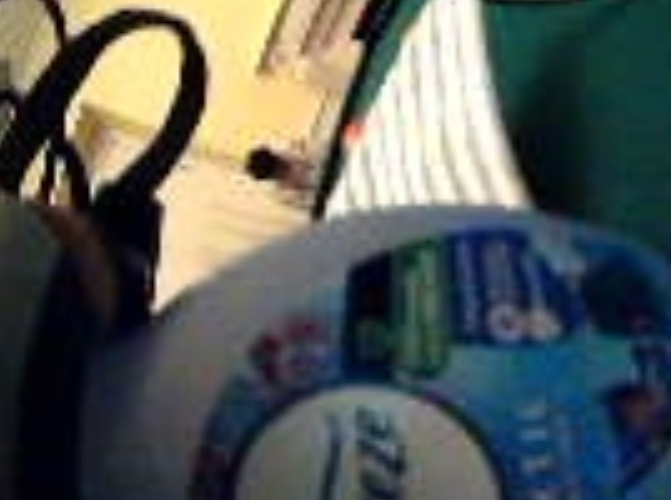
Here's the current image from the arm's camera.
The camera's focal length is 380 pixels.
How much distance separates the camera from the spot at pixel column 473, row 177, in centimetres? 12.9 centimetres
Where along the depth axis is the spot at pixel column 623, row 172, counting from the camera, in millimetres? 103 millimetres
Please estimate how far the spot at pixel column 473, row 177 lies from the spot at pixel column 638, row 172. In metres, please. 0.060 metres
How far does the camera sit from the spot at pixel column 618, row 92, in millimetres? 109 millimetres
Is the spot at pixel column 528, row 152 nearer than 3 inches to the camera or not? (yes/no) No
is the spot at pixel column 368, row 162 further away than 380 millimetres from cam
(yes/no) No
